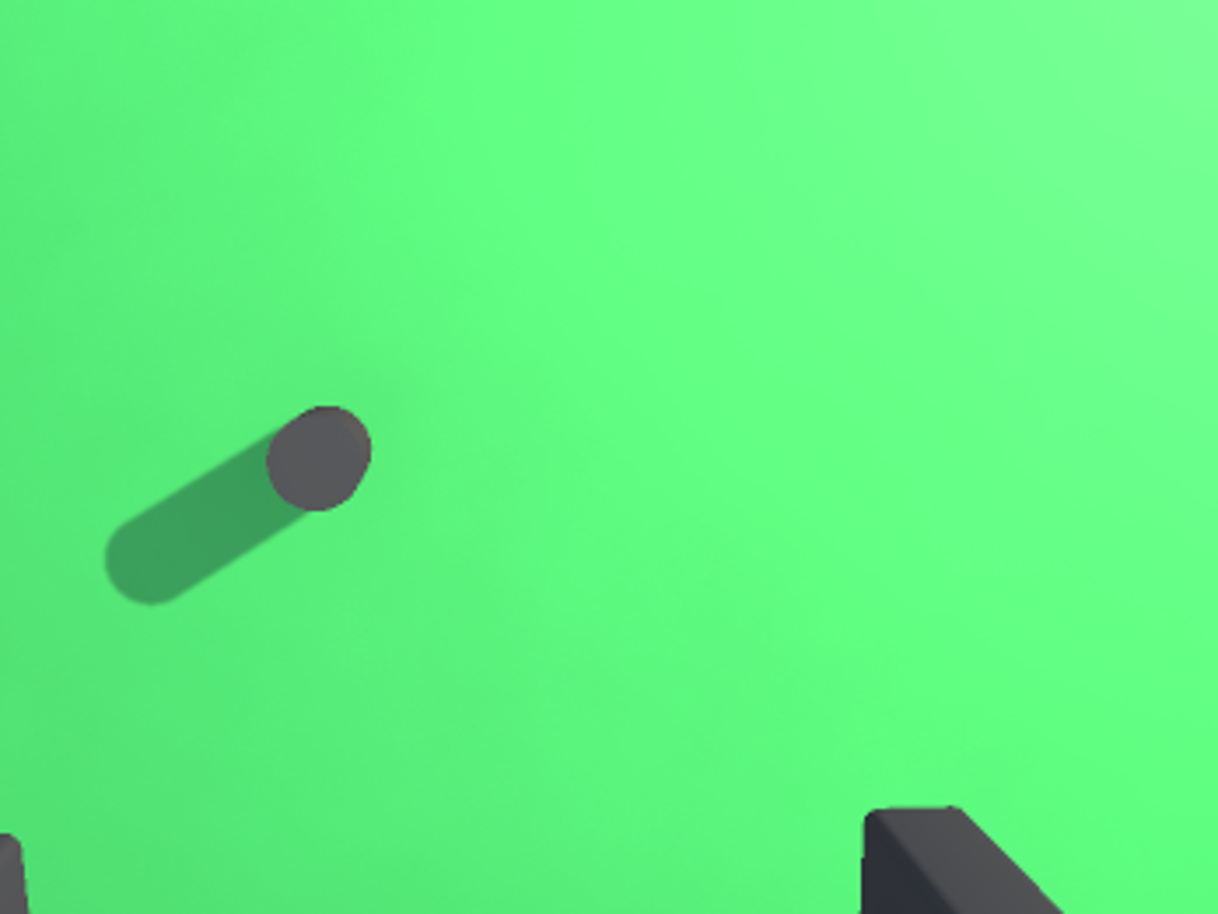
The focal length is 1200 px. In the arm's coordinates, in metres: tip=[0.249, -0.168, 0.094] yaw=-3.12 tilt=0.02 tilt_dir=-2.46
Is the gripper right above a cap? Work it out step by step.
Cap: pixel (320, 457)
Spot straight below the gripper: (444, 565)
Offset right in the image ≈ -0.023 m
Offset up in the image ≈ 0.029 m
Image right, in the arm's axes = (cos(yaw), sin(yaw)) = (cos(-3.12), sin(-3.12)) = (-1.000, -0.022)
Image up, in the arm's axes = (-sin(yaw), cos(yaw)) = (0.022, -1.000)
Move = offset right × image right + offset up × image up = -0.023 × (-1.000, -0.022) + 0.029 × (0.022, -1.000) = (0.024, -0.028) m
Goal = tip + move = (0.249, -0.168) + (0.024, -0.028) = (0.273, -0.196) m
Length of the move = √(0.024² + (-0.028)²) = 0.037 m
Lined up (within 0.02 m)? 0.037 ≥ 0.02, so no
